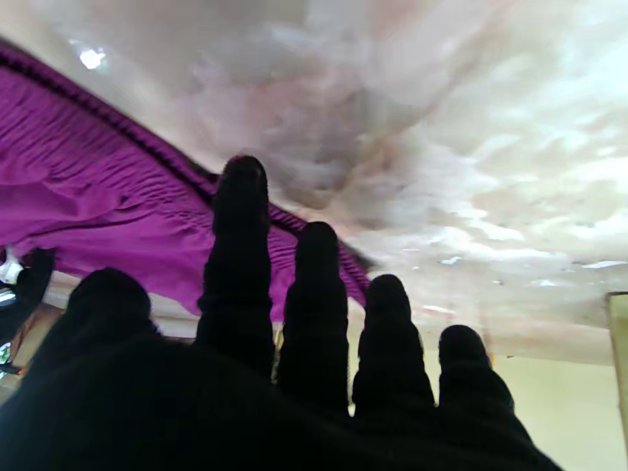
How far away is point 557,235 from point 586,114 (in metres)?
0.074

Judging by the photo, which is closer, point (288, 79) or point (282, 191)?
point (288, 79)

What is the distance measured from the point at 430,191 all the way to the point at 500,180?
0.024 m

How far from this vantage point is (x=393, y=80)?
0.093 m

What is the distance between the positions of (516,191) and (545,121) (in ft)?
0.120

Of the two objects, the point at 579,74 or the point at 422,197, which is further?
the point at 422,197

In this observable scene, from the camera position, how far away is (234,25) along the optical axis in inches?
3.38

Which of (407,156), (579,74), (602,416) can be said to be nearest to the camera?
(579,74)

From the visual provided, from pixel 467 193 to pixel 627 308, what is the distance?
14.2 cm

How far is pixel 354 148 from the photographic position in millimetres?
121

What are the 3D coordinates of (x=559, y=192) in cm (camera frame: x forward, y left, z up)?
(12.4, -8.4, 1.5)

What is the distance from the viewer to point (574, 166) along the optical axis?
0.110 meters

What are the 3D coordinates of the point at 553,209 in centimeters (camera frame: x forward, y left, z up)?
(13.4, -8.9, 1.0)

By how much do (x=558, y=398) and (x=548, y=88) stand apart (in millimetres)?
538

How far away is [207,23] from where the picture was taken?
86mm

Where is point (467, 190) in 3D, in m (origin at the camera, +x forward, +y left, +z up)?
(0.133, -0.056, 0.017)

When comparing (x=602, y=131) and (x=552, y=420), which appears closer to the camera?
(x=602, y=131)

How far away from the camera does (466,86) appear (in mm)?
90

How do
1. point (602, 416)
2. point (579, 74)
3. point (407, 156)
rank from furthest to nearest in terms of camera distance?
point (602, 416), point (407, 156), point (579, 74)

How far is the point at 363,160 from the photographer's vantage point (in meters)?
0.127

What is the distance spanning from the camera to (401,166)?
0.413ft

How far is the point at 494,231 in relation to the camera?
0.159 m

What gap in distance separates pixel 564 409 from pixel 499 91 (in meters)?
0.545
